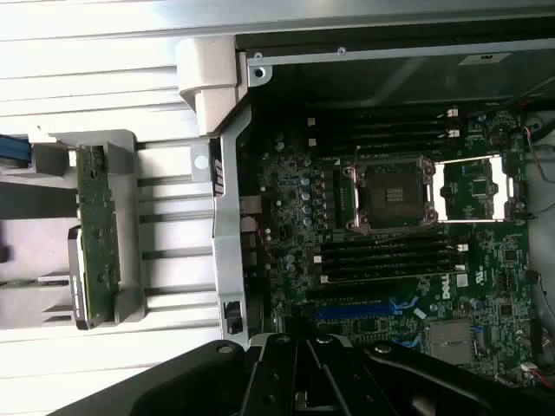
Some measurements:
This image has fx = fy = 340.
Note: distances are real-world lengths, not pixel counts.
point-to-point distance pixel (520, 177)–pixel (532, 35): 0.185 m.
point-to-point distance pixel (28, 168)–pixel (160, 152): 0.124 m.
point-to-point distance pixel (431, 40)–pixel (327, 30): 0.065 m.
